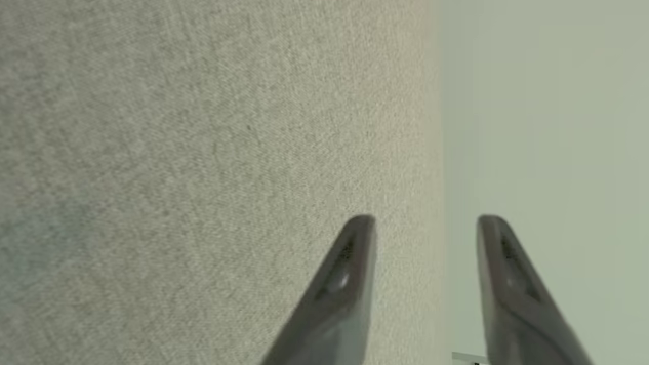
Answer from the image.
Input: How far is the surface at (237, 78) from me, looking through this camera? [inches] Roughly is fine.
Output: 6 inches
Input: How much greater is the camera distance to the surface at (135, 353) than to the surface at (75, 49)? [inches] Roughly is fine.
Output: 1 inch
Input: How much distance separates the camera from the surface at (27, 149)? [inches] Roughly is fine.
Output: 4 inches
